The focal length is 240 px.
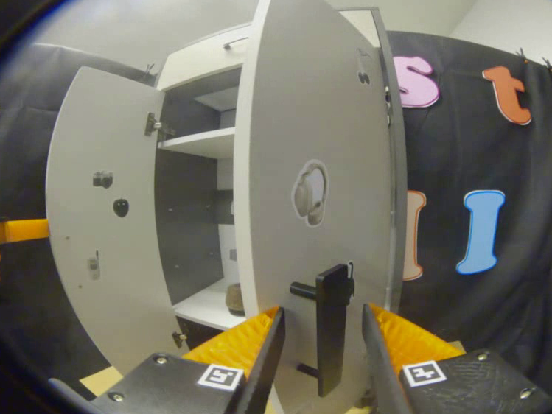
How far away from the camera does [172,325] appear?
511 millimetres

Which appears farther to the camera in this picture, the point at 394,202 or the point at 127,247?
the point at 127,247

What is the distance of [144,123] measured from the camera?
44.9cm

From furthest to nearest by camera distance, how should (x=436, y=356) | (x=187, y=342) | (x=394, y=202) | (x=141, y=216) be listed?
(x=187, y=342) → (x=141, y=216) → (x=394, y=202) → (x=436, y=356)

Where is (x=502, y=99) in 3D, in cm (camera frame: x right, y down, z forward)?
(71.4, -42.2, 44.2)

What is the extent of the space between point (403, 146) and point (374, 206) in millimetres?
126

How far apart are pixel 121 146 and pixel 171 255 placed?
0.328 metres

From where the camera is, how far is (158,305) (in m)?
0.487

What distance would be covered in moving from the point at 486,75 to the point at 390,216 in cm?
77.1

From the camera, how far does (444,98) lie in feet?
1.774

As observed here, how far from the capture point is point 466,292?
556 millimetres

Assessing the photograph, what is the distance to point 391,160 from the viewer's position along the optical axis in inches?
12.26

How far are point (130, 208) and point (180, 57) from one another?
42.7 centimetres

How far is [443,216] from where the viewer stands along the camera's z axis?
57.5cm

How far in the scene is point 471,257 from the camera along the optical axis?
54.2 cm

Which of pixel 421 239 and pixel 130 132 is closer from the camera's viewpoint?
pixel 130 132

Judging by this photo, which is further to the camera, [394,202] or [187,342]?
[187,342]

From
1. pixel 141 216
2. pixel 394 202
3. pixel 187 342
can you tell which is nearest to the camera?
pixel 394 202

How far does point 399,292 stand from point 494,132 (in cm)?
65.6

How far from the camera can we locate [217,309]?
0.571 m

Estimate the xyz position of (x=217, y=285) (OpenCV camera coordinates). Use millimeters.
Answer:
(-200, 288, 738)

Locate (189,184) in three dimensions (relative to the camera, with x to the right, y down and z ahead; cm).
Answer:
(-24.7, -7.1, 64.8)

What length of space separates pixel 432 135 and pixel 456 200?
0.773 ft
